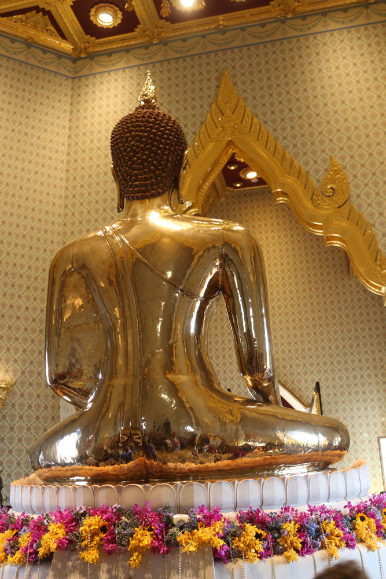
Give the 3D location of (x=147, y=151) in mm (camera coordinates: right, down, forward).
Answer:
(-192, -586, 2182)

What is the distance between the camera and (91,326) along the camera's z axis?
207 centimetres

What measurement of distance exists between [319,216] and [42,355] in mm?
2607

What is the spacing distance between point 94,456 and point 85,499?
0.16m

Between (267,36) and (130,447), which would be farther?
(267,36)

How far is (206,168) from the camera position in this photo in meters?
4.47

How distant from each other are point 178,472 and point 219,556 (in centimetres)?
31

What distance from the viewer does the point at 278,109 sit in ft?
15.1

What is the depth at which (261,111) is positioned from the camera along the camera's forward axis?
183 inches

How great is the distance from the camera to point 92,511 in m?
1.45

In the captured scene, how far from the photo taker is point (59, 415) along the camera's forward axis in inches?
172

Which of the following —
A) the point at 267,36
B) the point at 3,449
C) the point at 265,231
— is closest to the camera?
the point at 3,449

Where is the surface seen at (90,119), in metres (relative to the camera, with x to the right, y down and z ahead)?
(-1.01, -1.68, 5.07)

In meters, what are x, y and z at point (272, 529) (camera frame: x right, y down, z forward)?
(0.22, 0.66, 1.42)

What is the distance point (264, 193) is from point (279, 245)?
0.85m

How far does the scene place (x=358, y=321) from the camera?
6.84 metres

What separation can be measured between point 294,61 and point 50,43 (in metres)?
2.43

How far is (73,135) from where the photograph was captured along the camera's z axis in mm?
5074

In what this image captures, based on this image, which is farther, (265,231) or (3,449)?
(265,231)

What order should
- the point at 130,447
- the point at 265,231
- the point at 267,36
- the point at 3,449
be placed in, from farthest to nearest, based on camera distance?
the point at 265,231 → the point at 267,36 → the point at 3,449 → the point at 130,447

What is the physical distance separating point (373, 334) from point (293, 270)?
4.54ft

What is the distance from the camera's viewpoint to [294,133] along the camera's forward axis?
4.50 metres

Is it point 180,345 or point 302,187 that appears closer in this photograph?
point 180,345
